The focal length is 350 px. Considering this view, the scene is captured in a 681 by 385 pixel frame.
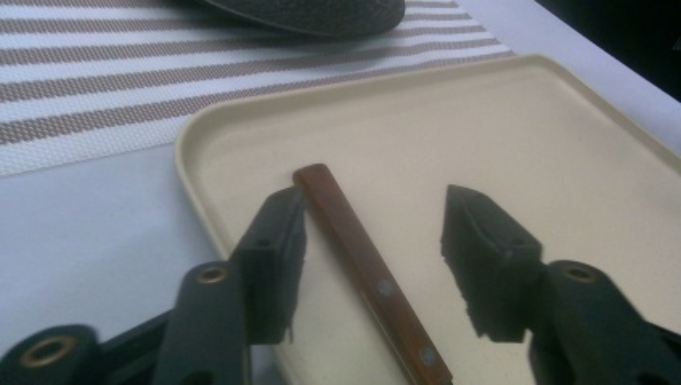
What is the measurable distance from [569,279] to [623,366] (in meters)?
0.020

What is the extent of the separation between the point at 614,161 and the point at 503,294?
0.289 meters

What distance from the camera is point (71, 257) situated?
0.114 meters

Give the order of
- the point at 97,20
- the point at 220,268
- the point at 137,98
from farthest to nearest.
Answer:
the point at 97,20, the point at 137,98, the point at 220,268

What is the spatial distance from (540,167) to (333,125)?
0.496ft

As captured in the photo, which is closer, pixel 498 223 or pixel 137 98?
pixel 498 223

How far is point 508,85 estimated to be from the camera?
300 mm

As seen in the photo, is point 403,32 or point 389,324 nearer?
point 389,324

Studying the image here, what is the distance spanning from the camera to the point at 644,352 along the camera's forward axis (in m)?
0.048

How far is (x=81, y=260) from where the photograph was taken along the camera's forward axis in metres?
0.114

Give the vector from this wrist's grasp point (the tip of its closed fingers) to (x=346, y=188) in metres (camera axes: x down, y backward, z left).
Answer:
(-0.010, -0.055, 0.007)

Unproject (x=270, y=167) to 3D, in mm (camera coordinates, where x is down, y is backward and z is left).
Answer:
(-12, -160, 32)

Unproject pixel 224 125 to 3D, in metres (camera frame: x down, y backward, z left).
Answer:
(-0.031, -0.161, 0.054)

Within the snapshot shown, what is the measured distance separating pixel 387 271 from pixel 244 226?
59 mm

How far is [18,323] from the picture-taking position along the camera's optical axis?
0.326 feet

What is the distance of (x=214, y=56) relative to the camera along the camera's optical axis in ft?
0.645

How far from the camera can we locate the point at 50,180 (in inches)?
4.97

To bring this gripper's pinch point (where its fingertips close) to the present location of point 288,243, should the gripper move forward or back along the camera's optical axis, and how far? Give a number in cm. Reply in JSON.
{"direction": "back", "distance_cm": 3.7}

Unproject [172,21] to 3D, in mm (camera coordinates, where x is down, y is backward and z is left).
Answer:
(-101, -203, 99)

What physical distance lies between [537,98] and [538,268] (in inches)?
11.33

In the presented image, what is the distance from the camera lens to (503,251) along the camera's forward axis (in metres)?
0.070

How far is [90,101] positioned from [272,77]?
91mm

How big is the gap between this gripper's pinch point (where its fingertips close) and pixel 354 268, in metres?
0.031

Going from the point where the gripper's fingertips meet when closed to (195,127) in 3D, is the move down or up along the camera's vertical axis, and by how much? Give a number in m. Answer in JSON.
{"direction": "up", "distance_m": 0.035}

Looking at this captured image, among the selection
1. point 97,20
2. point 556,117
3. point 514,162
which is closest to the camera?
point 97,20

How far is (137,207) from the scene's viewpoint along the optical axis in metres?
0.131

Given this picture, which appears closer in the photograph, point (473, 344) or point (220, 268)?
point (220, 268)
